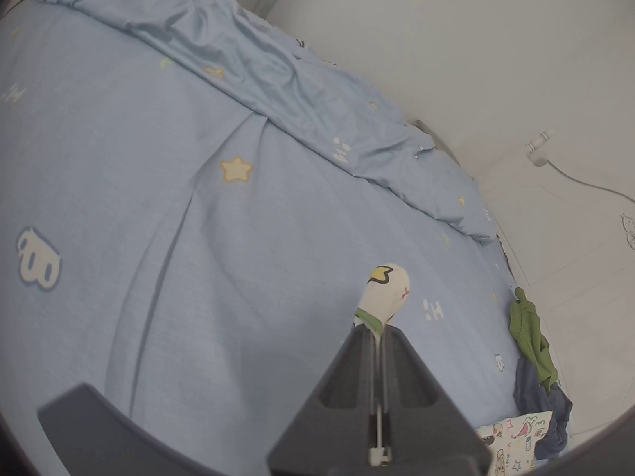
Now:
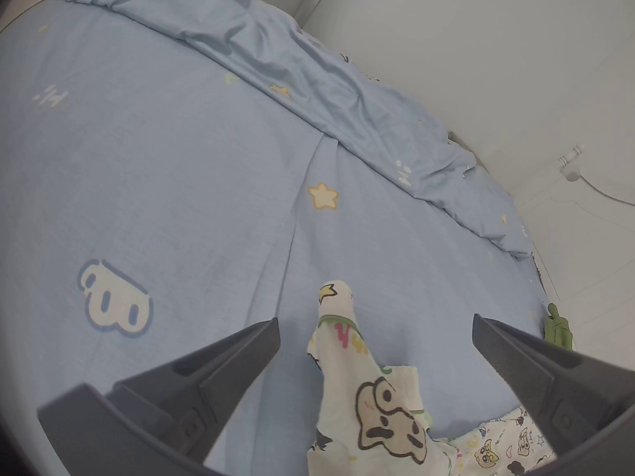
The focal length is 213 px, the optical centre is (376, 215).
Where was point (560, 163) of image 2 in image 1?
[527, 149]
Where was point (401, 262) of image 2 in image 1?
[320, 238]
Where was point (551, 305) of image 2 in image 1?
[518, 290]
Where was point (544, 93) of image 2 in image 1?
[513, 80]
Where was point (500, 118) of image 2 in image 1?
[467, 106]
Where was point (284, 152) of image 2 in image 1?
[202, 129]
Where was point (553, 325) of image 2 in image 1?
[519, 309]
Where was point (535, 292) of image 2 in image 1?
[501, 276]
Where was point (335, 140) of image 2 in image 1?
[264, 117]
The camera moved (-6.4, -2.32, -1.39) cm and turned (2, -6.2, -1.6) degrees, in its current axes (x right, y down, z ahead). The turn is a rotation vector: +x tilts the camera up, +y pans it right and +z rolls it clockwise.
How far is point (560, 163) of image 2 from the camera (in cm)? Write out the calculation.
Match in image 1: (527, 149)
Lens distortion: too large to triangulate
Depth ≈ 92.9 cm
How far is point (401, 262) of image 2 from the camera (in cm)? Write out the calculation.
Match in image 1: (320, 238)
Lens distortion: small
With the camera's turn undone = (320, 238) rotated by (-2, 6.2, 1.6) degrees = (343, 244)
Disparity in x = 343 - 401 = -58 px
Pixels from centre = 343 - 376 = -33 px
Depth = (focal length · move right - pixels from centre · move ahead) / disparity = (213 · (-6.4) - (-33) · (-1.39)) / (-58) = (-1363.2 - 45.87) / (-58) = -1409.07 / (-58) = 24.3 cm
